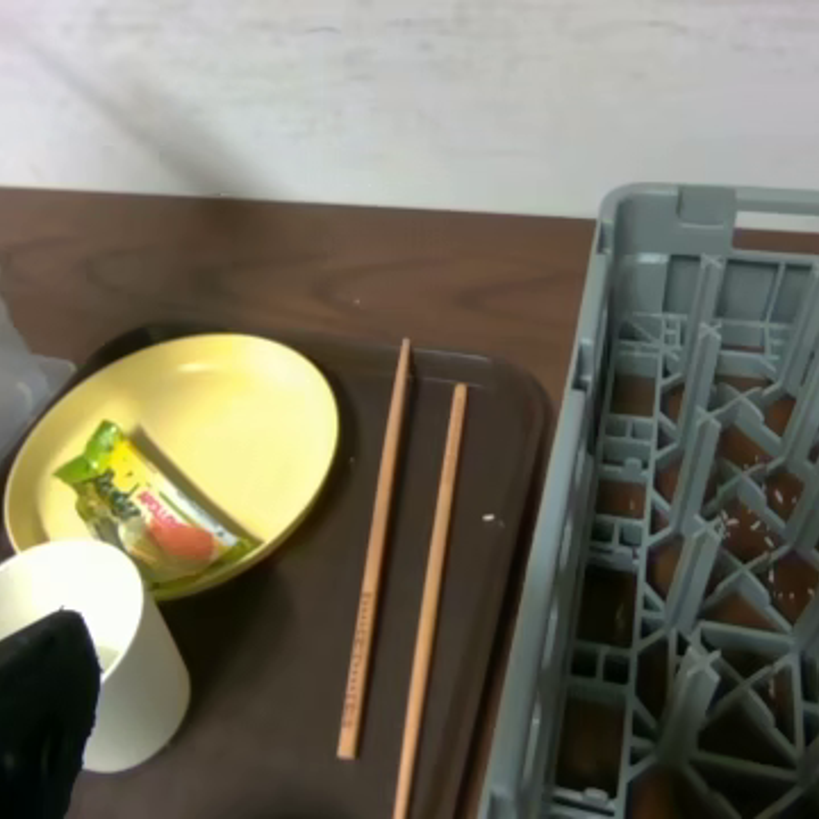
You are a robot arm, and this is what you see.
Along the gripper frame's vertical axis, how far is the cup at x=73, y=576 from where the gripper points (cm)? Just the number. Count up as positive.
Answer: -11.3
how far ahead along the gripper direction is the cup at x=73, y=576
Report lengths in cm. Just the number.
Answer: 16.6
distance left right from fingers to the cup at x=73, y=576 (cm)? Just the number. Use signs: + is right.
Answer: -14.9
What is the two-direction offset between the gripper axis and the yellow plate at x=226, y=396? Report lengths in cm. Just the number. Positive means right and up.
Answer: [-13.7, -11.4]
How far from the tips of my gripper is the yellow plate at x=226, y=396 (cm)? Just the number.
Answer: 38.8
